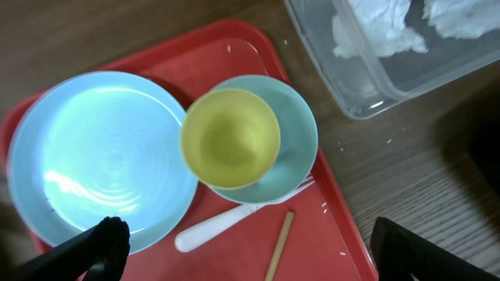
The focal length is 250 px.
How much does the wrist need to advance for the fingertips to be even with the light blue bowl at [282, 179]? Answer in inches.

5.3

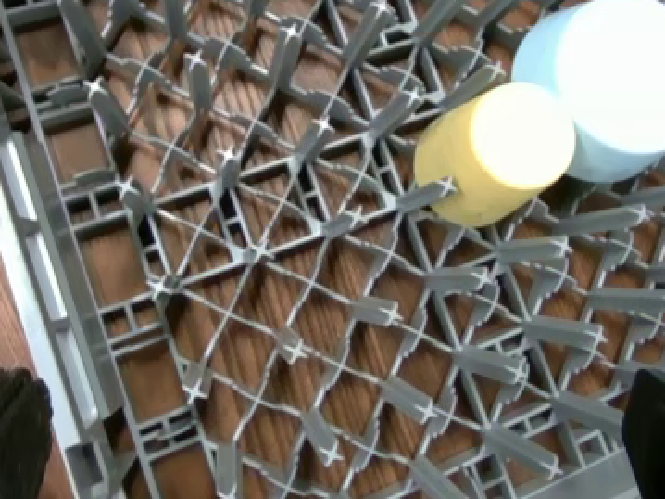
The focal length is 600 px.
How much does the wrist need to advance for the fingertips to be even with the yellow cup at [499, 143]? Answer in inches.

8.6

